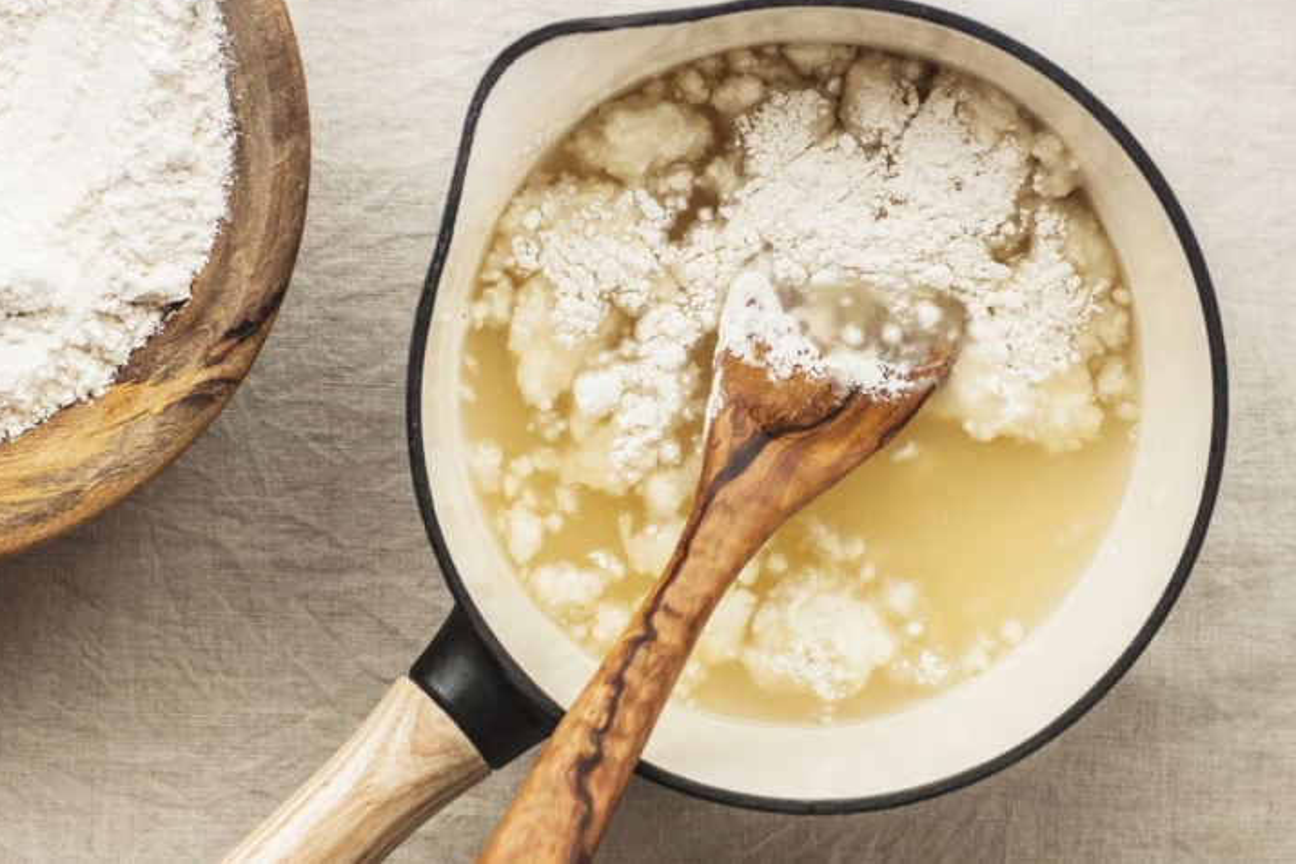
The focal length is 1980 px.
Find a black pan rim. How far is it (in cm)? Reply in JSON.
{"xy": [1104, 122], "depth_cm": 42.1}
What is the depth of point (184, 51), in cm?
44.0
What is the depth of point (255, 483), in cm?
50.2
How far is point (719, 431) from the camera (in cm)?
44.1
